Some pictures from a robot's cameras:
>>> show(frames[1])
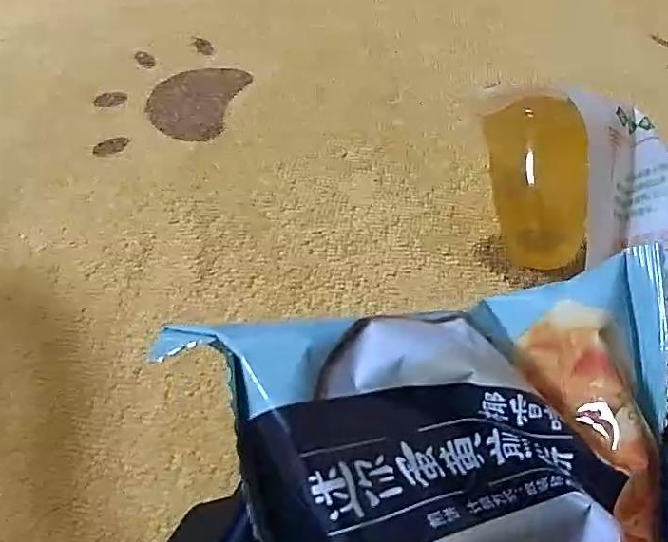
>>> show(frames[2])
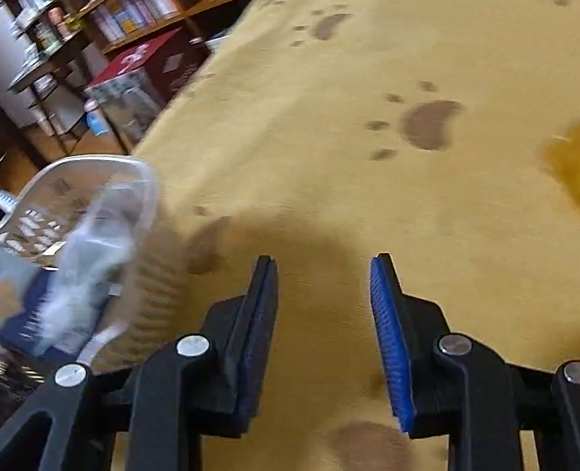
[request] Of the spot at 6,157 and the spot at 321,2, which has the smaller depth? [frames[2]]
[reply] The spot at 321,2
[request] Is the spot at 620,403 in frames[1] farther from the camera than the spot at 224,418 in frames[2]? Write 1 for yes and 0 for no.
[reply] 1
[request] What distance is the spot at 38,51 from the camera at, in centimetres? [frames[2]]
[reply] Roughly 245.2 centimetres
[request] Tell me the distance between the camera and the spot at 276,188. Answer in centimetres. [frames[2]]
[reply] Roughly 26.6 centimetres
